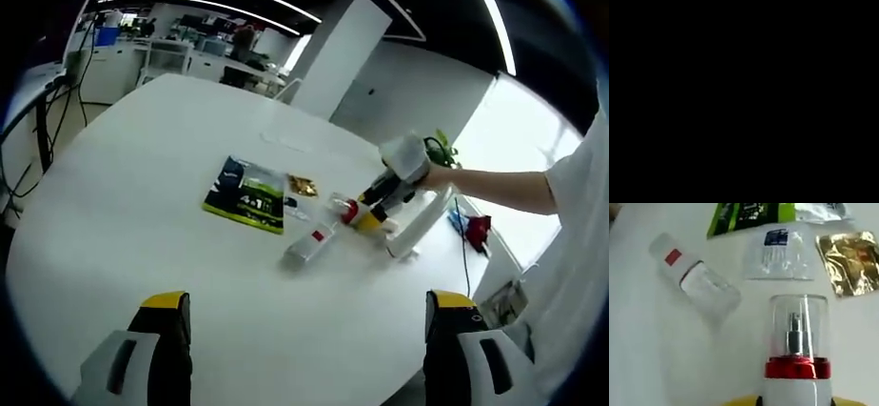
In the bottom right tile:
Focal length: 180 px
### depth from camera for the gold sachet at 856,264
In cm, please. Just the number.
13.3

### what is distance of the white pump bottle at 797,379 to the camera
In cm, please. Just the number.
8.6

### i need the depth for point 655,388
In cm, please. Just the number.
15.0

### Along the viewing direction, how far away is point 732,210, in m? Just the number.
0.197

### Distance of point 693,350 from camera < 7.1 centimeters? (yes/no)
no

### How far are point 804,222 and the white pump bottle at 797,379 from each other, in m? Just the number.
0.146

